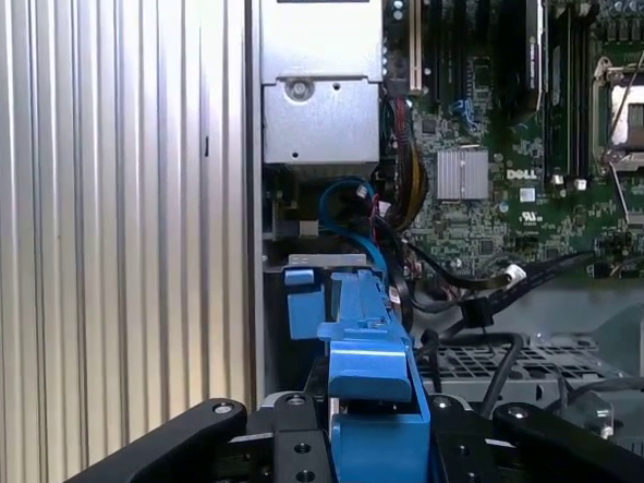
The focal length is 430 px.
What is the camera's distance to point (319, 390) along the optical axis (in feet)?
0.40

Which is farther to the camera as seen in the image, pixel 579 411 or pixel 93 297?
pixel 93 297

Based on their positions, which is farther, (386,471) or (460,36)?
(460,36)

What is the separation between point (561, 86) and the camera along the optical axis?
0.35m

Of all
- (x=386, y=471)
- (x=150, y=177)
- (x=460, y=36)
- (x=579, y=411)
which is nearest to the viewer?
(x=386, y=471)

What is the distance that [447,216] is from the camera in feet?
1.23

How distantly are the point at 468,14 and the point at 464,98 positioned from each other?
7.3 cm

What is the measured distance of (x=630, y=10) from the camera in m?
0.36

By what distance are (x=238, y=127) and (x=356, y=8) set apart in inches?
7.75

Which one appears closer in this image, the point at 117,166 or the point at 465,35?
the point at 465,35

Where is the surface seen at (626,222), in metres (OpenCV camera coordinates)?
(0.267, -0.016, 0.371)

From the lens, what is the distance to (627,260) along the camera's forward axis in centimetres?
37.0

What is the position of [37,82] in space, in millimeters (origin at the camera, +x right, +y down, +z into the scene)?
(-264, -148, 398)

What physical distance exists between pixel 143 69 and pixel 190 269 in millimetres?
190

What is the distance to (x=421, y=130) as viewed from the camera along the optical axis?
372mm

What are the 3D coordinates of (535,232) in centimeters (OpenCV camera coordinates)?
(18.7, -0.8, 37.3)

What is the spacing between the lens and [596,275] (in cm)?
37.3

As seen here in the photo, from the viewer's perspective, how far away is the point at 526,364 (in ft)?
1.10

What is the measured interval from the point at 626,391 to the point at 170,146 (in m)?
0.41

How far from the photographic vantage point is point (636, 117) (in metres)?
0.37

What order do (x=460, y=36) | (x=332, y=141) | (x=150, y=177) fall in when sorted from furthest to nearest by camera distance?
(x=150, y=177), (x=460, y=36), (x=332, y=141)

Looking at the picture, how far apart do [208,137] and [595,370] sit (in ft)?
1.23

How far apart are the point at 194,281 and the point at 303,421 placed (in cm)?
32.0
